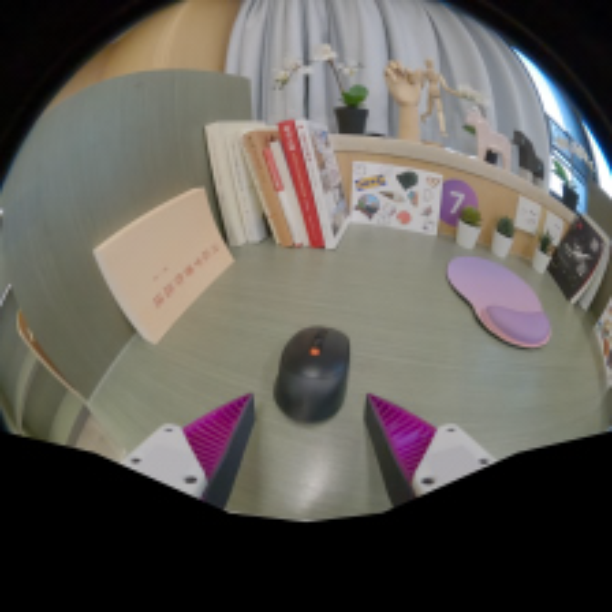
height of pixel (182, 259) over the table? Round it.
6 centimeters
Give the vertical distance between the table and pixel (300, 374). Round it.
4 centimeters
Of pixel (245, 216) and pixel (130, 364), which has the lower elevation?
pixel (130, 364)
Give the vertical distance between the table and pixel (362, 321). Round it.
0 centimeters
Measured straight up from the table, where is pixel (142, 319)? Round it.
4 centimeters
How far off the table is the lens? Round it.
21 centimeters
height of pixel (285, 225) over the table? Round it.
5 centimeters
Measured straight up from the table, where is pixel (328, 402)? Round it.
2 centimeters
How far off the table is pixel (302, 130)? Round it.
22 centimeters
